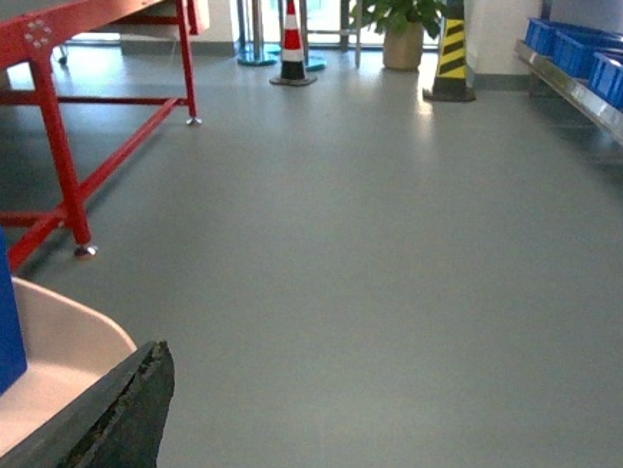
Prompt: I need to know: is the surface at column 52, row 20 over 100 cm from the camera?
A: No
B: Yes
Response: B: Yes

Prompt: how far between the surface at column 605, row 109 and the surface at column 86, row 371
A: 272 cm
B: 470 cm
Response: A: 272 cm

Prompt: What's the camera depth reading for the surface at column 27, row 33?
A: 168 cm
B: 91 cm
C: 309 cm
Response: A: 168 cm

